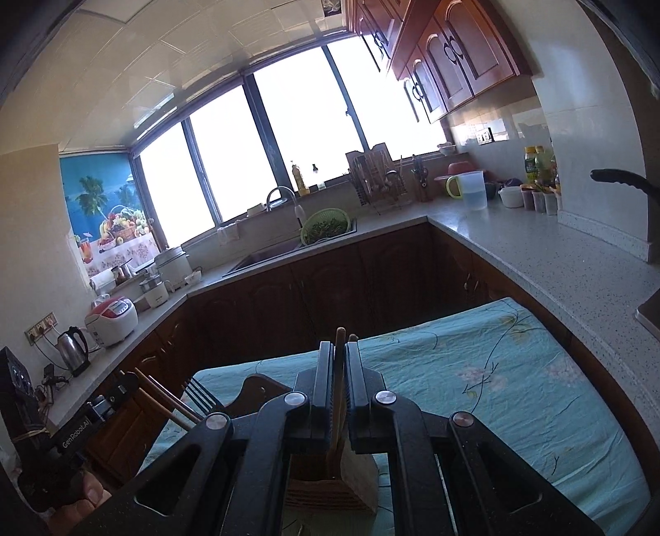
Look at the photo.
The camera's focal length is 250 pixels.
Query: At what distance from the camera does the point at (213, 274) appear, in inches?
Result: Approximately 58.4 inches
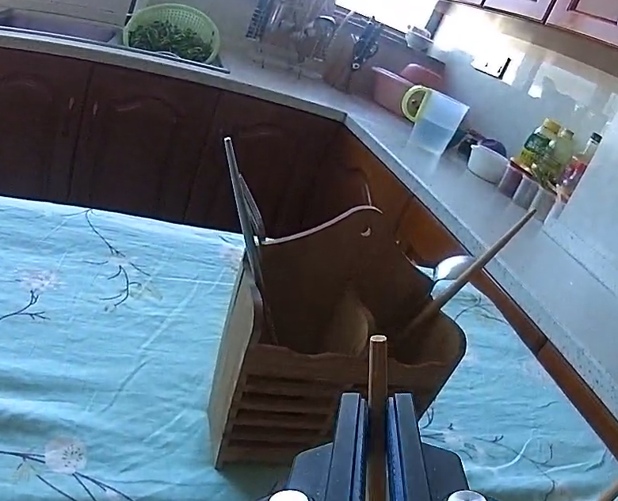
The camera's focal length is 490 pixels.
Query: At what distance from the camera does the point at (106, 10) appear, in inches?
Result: Approximately 58.3 inches
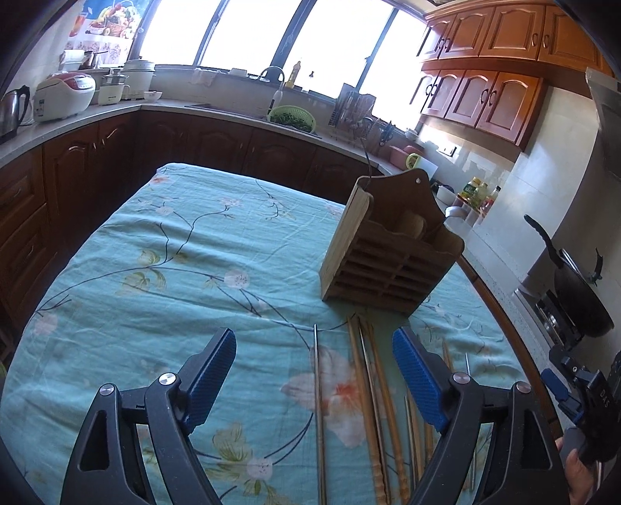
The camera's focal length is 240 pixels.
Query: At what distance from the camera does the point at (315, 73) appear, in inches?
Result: Approximately 53.6 inches
